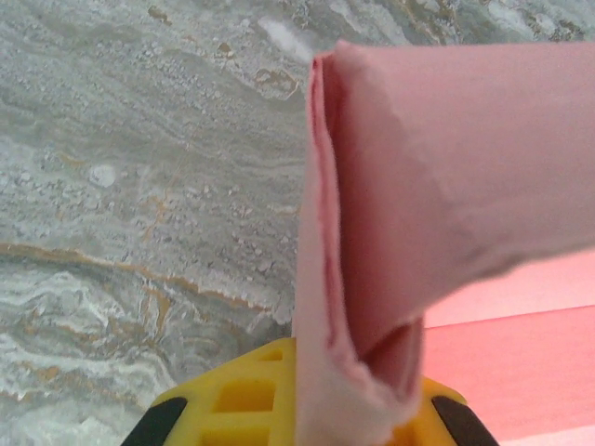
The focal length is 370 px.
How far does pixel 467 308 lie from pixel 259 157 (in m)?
0.11

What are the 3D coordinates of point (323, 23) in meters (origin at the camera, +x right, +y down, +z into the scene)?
(0.012, -0.110, 0.199)

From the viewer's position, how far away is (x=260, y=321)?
172mm

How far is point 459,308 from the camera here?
0.404 ft

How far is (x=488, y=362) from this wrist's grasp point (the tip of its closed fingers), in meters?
0.07

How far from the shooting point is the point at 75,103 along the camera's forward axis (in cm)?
16.0

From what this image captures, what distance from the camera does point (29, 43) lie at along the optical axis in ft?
0.52

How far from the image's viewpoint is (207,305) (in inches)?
6.56

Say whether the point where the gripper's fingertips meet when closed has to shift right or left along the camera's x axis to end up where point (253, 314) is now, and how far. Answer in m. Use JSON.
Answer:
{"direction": "left", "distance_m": 0.024}

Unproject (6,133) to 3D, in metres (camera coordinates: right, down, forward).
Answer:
(-0.124, -0.038, 0.151)

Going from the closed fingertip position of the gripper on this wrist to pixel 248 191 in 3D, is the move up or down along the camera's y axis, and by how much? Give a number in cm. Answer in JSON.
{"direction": "up", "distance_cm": 5.0}

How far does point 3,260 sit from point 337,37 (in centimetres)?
19.1

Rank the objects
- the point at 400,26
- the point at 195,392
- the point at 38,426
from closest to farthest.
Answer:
the point at 195,392 → the point at 38,426 → the point at 400,26

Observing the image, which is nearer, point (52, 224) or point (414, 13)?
point (52, 224)

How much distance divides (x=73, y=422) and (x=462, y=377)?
0.499ft

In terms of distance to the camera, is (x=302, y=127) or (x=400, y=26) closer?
(x=302, y=127)

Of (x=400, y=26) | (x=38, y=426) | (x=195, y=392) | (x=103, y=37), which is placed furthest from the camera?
(x=400, y=26)

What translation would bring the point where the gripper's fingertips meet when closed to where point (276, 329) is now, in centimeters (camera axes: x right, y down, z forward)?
(-1.3, 1.5, 8.1)

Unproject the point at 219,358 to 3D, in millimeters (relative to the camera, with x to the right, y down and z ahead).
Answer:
(-37, 61, 165)

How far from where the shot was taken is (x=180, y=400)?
0.06 m

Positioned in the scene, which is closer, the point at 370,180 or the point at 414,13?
the point at 370,180

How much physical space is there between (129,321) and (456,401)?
0.14 metres

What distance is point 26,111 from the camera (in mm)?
154

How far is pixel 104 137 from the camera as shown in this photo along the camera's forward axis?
162 millimetres

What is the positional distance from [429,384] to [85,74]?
0.597 feet

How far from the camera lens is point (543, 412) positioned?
12.0cm

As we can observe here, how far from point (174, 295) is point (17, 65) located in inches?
4.71
